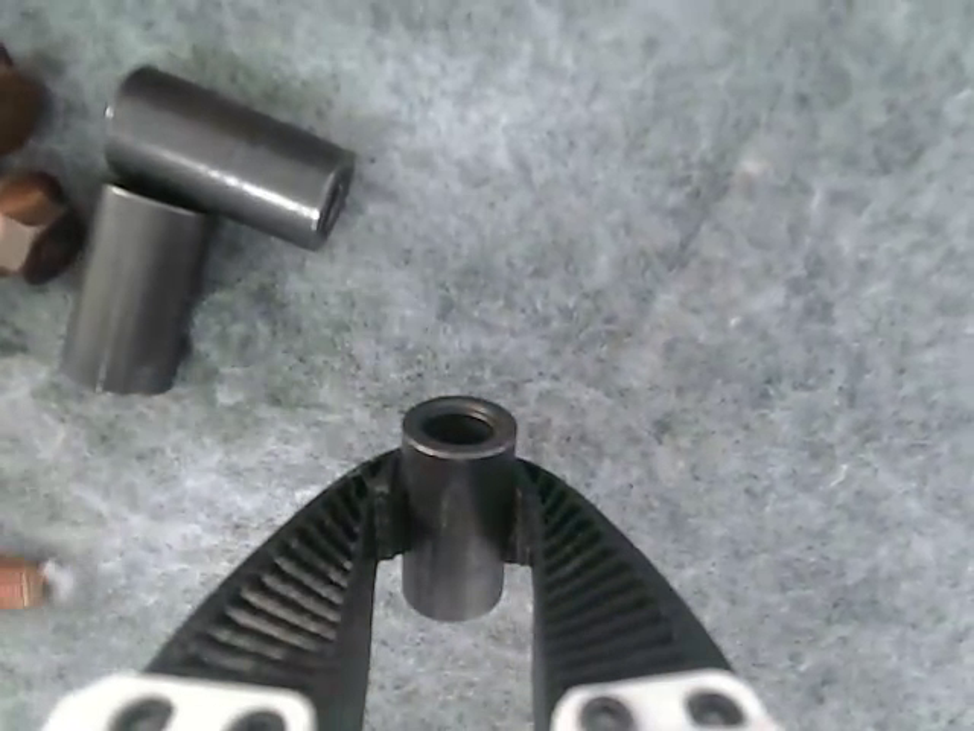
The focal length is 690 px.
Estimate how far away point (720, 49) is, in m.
0.115
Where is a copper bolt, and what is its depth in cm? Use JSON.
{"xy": [41, 232], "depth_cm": 11.5}
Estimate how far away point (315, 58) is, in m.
0.117
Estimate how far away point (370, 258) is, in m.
0.127
